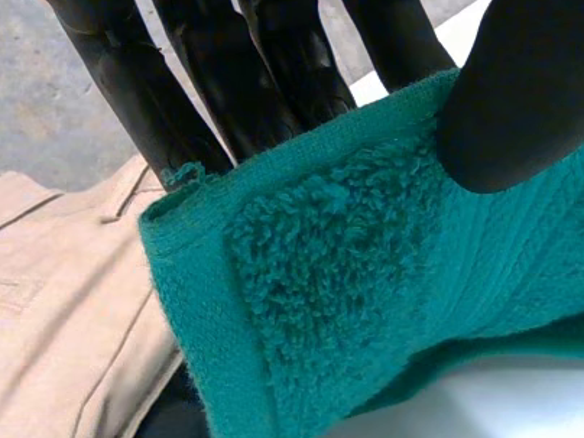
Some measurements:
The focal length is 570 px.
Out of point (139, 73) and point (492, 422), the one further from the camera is point (492, 422).
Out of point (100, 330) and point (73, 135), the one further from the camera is point (73, 135).
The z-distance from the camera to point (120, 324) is 234mm.
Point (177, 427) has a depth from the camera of 217mm.
